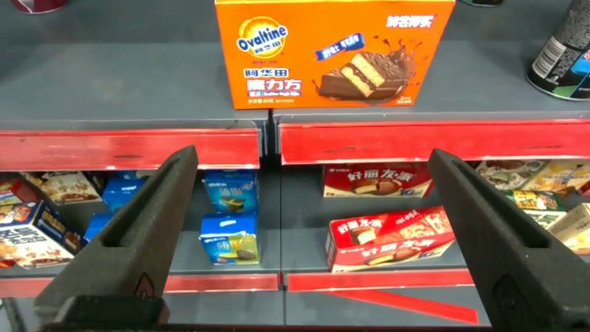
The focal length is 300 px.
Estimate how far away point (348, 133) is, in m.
0.29
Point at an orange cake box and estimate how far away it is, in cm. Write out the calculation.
Position in the image: (336, 51)
Opposite edges: (224, 54), (433, 54)
Span in the image = 433 − 224 = 209 px
Physical span ≈ 17.9 cm
Depth = focal length × physical span / span in the image = 300 × 17.9 / 209 = 25.7 cm
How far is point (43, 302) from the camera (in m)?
0.06
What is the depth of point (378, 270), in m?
0.62
